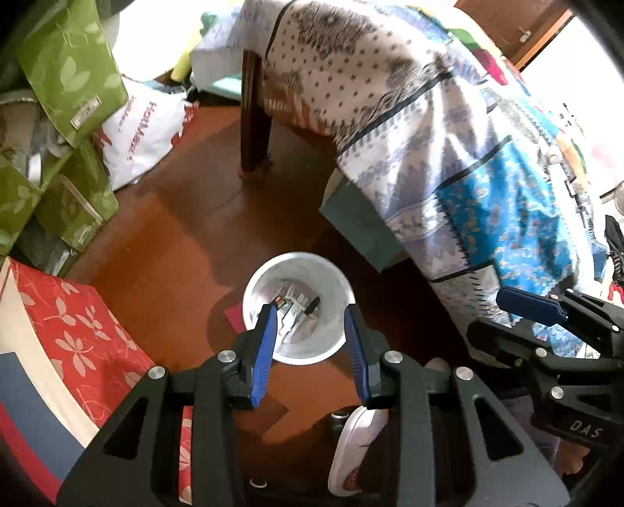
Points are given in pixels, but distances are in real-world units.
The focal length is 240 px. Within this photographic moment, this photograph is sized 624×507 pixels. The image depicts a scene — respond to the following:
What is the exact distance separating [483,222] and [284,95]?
31.2 cm

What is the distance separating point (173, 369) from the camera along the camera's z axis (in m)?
0.45

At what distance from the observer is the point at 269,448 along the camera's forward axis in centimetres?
44.3

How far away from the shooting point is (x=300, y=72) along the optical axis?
24.7 cm

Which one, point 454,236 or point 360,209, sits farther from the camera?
point 360,209

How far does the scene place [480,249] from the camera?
0.25 metres

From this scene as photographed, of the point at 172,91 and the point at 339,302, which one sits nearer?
the point at 339,302

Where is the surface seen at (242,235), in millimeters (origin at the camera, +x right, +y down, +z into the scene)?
(-174, -41, 576)

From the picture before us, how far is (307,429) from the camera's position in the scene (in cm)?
47.9

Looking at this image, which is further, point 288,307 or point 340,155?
point 288,307

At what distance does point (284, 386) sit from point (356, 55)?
62.6 cm

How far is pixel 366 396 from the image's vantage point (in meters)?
0.06

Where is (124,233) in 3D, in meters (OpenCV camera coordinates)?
(-0.500, -0.049, 0.493)

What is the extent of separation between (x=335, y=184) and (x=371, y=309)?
0.33 metres

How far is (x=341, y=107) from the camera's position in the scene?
241 millimetres

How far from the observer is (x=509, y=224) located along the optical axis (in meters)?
0.22

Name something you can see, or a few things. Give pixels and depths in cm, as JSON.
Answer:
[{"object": "patchwork blanket", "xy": [449, 129], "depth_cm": 21.4}, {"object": "white plastic bag", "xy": [144, 137], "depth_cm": 46.4}, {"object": "brown wooden floor", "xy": [187, 218], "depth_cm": 55.0}]

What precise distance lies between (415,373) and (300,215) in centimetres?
58.2
